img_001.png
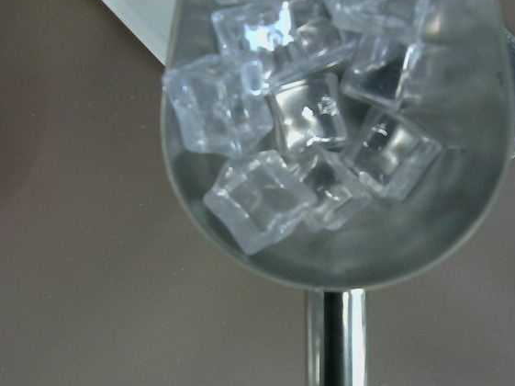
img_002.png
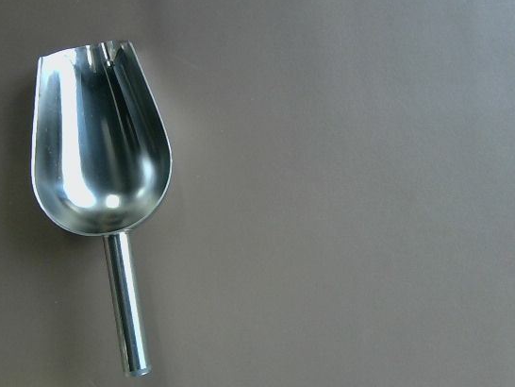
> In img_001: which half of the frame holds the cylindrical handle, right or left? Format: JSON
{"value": "right"}
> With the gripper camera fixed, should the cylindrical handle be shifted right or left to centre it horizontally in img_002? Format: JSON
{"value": "right"}
